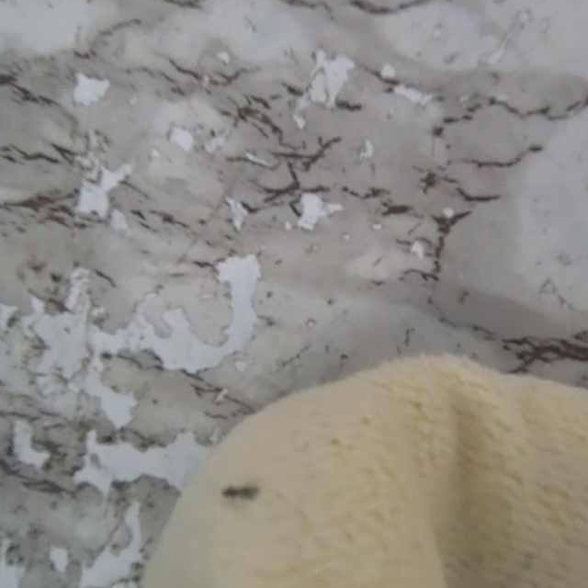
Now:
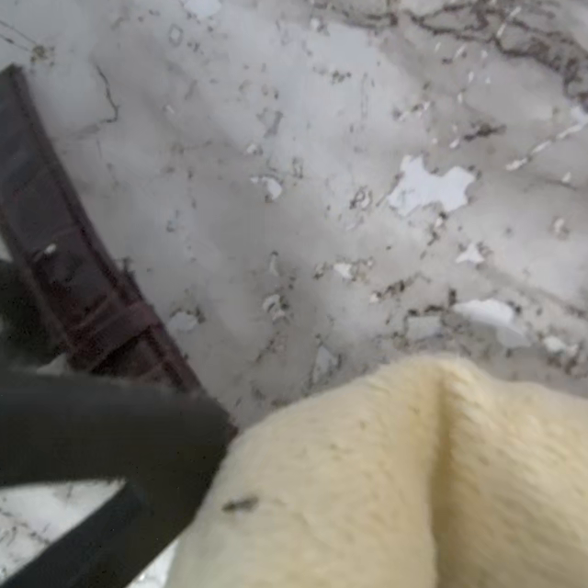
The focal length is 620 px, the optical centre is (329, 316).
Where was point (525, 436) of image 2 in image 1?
moved
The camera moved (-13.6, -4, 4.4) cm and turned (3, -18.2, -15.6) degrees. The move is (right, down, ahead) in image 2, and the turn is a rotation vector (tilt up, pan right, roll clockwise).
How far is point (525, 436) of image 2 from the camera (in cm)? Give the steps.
Same point in image 1: it moved, so can't triangulate
Estimated depth ≈ 8.5 cm
